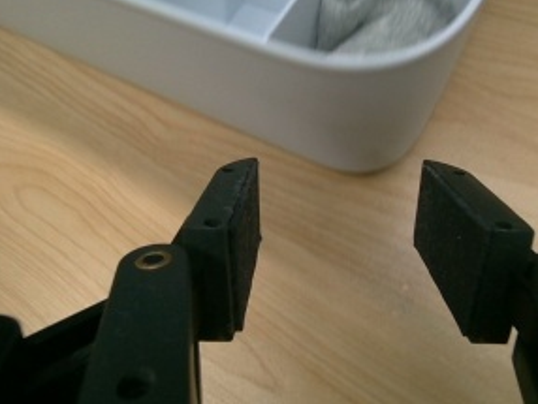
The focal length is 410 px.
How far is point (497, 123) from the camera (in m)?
0.18
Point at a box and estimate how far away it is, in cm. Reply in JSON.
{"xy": [190, 23], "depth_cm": 11.8}
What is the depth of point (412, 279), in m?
0.16
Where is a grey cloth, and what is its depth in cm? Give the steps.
Location: (382, 12)
Edges: (320, 8), (452, 8)
Size in the image = 452 - 320 = 132 px
Real size: about 5.1 cm
Distance = focal length * real size / size in the image = 410 * 5.1 / 132 = 15.8 cm
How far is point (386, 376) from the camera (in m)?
0.14
